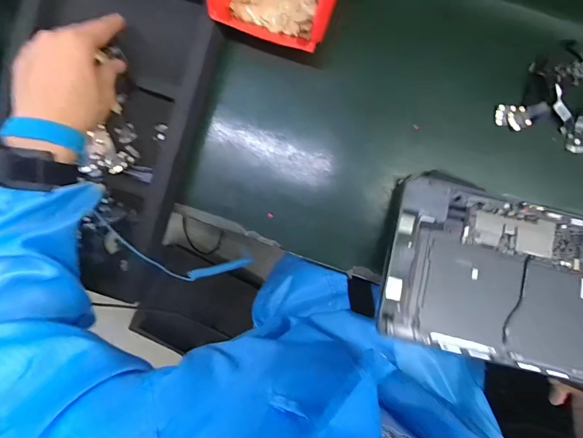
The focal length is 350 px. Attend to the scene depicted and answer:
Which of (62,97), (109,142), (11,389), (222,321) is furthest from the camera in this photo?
(222,321)

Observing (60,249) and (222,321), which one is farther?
(222,321)

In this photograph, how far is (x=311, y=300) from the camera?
1.676 ft

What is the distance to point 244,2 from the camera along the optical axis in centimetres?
39.2

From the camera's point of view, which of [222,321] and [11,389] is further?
[222,321]

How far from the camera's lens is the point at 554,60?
353 mm

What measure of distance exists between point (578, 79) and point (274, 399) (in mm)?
445

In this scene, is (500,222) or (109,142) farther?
(109,142)

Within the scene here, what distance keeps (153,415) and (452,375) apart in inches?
12.17

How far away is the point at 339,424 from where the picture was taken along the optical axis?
0.21 meters

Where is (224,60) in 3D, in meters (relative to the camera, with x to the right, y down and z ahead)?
(-0.079, -0.193, 0.433)

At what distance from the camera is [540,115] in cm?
35.4

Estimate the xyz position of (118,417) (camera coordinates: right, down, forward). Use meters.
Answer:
(-0.107, 0.124, 0.228)

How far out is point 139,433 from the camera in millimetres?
219

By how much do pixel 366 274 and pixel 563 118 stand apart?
0.27 metres

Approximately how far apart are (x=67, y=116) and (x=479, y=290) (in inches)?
17.06

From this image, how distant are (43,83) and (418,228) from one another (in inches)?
15.06

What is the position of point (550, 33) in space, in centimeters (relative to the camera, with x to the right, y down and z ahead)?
(26.4, -18.8, 33.0)

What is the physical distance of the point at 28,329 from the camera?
0.31 m

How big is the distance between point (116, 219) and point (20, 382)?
203mm

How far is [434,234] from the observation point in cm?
34.7

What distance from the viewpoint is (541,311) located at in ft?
1.06

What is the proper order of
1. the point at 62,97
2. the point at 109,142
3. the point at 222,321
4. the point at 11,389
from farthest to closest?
the point at 222,321 → the point at 109,142 → the point at 62,97 → the point at 11,389
